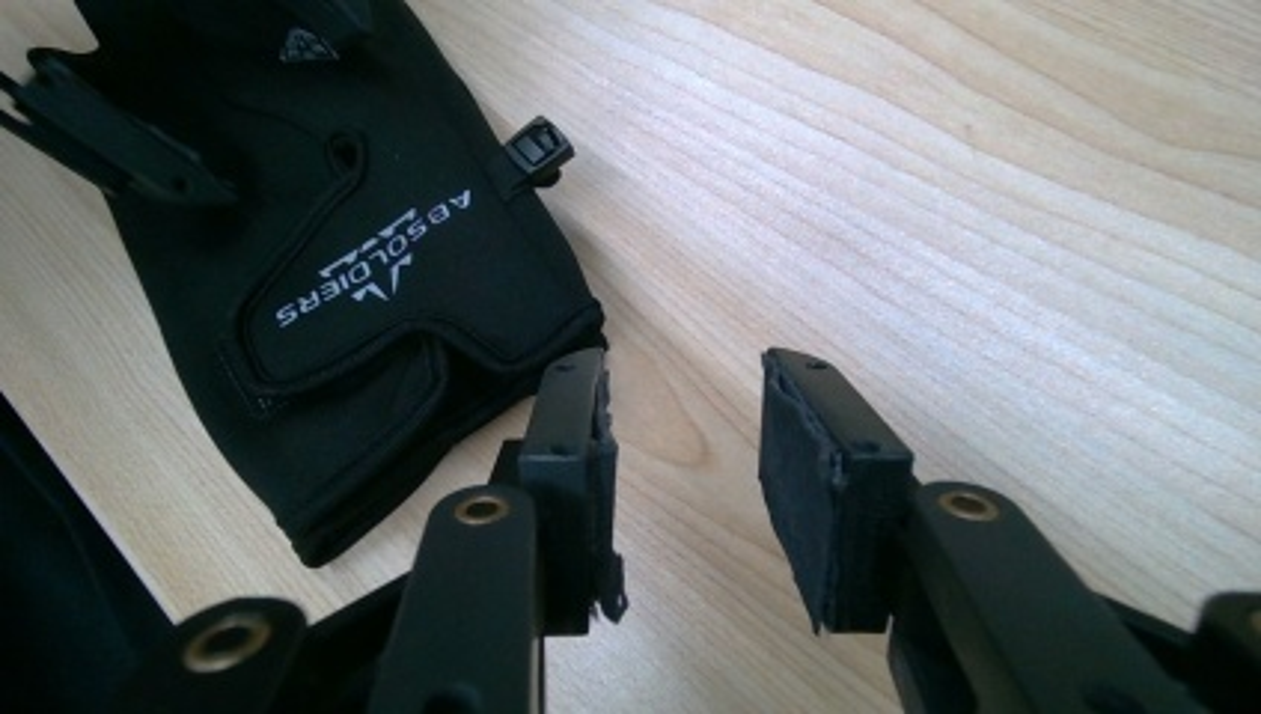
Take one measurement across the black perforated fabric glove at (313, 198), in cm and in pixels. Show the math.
Real span ≈ 9.8 cm
Opposite edges: (158, 314), (461, 89)
Apparent span = √((461 - 158)² + (314 - 89)²) = 377 px
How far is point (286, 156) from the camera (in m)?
0.17
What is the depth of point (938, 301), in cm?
15.1
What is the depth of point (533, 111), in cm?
18.6
